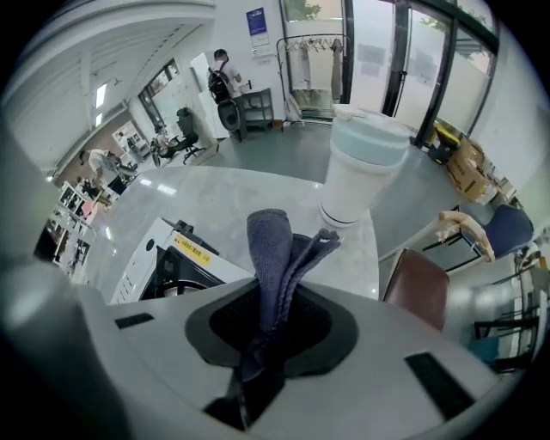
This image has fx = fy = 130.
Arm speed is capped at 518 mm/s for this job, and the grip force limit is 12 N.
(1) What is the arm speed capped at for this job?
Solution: 518 mm/s
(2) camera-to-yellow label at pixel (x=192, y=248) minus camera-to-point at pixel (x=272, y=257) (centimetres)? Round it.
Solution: 6 cm
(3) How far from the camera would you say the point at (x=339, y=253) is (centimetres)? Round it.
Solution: 20 cm
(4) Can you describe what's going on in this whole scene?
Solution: A gripper-mounted wide-angle camera looks across a pale, shiny tabletop in a bright workspace, with a dark blue-grey cloth standing upright at the gripper. A white container with a light blue upper part and a white device with a yellow label are on the table. Behind them are people, chairs, a clothes rack, glass doors and cardboard boxes.
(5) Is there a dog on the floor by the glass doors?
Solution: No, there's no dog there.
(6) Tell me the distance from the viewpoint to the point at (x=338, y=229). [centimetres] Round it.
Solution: 22 cm
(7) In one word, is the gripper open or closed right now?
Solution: Closed
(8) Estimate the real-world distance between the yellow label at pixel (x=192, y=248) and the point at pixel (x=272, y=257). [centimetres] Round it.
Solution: 12 cm
